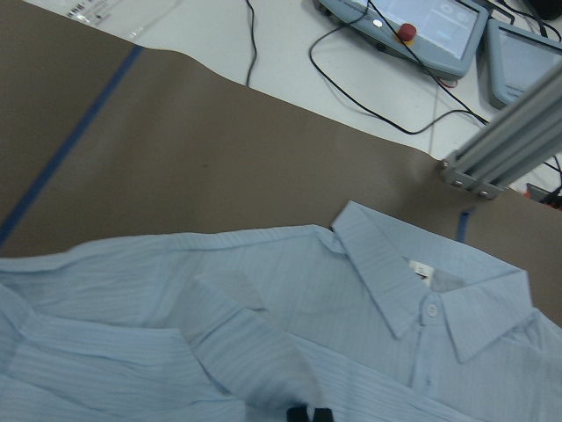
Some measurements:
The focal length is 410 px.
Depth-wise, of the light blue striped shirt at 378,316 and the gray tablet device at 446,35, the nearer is the light blue striped shirt.
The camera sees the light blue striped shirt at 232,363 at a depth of 9.9 inches.
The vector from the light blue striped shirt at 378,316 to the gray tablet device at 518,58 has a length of 24.6 inches.
